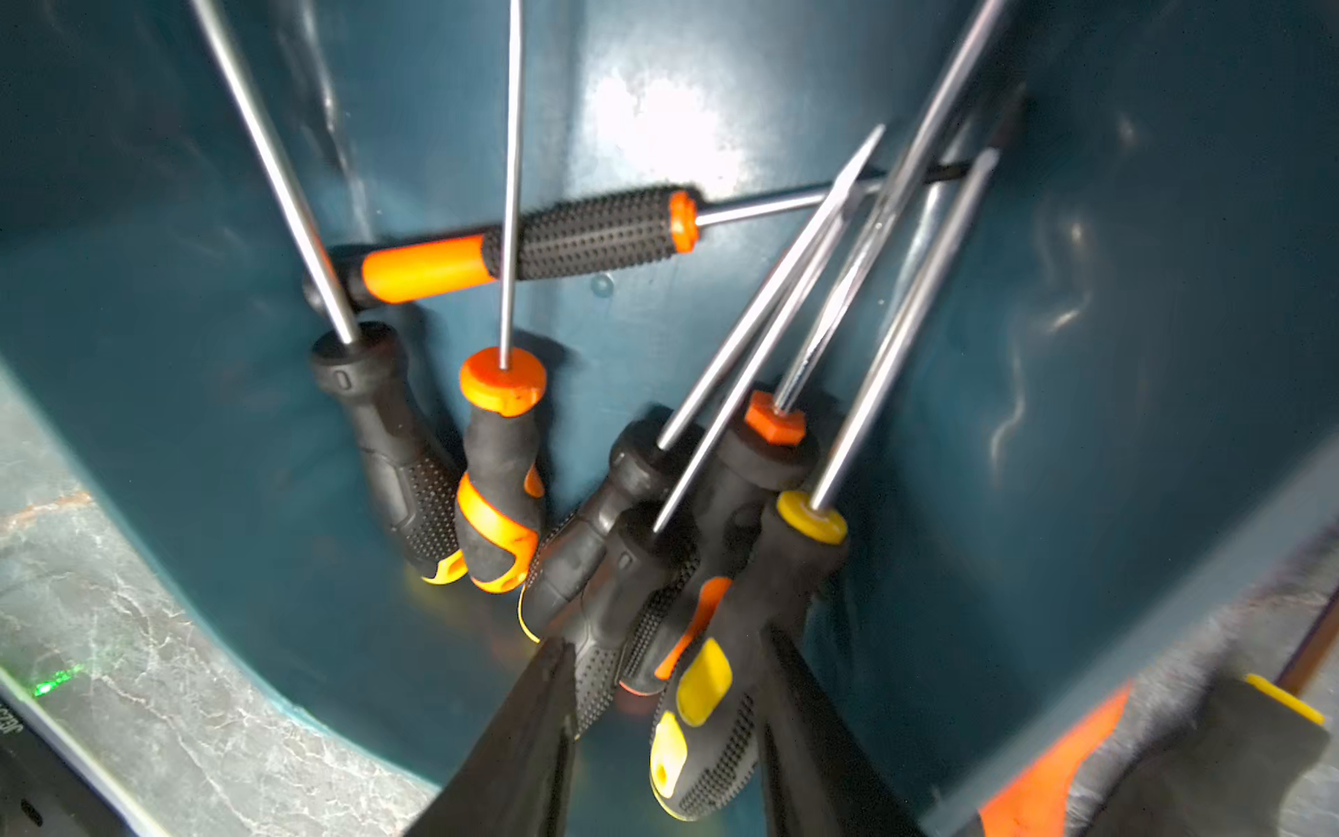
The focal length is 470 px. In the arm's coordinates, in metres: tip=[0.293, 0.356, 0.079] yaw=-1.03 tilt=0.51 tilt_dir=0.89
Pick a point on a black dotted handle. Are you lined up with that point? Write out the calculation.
Black dotted handle: at (609, 653)
Going straight down, the gripper lands at: (684, 611)
Offset right in the picture: about -0.018 m
Offset up in the picture: about -0.009 m
Picture right, in the arm's axes = (cos(yaw), sin(yaw)) = (cos(-1.03), sin(-1.03)) = (0.515, -0.857)
Picture up, in the arm's axes = (-sin(yaw), cos(yaw)) = (0.857, 0.515)
Move = offset right * picture right + offset up * picture up = -0.018 * (0.515, -0.857) + (-0.009) * (0.857, 0.515) = (-0.017, 0.011) m
New position = tip + move = (0.293, 0.356) + (-0.017, 0.011) = (0.276, 0.367) m
Distance to move = sqrt((-0.017)^2 + 0.011^2) = 0.02025 m
Lined up (within 0.02 m)? 0.02025 >= 0.02, so no
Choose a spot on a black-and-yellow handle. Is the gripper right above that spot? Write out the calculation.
Black-and-yellow handle: at (731, 653)
Going straight down, the gripper lands at: (684, 611)
Offset right in the picture: about 0.013 m
Offset up in the picture: about -0.001 m
Picture right, in the arm's axes = (cos(yaw), sin(yaw)) = (cos(-1.03), sin(-1.03)) = (0.515, -0.857)
Picture up, in the arm's axes = (-sin(yaw), cos(yaw)) = (0.857, 0.515)
Move = offset right * picture right + offset up * picture up = 0.013 * (0.515, -0.857) + (-0.001) * (0.857, 0.515) = (0.006, -0.012) m
New position = tip + move = (0.293, 0.356) + (0.006, -0.012) = (0.299, 0.344) m
Distance to move = sqrt(0.006^2 + (-0.012)^2) = 0.013 m
Lined up (within 0.02 m)? 0.013 < 0.02, so yes
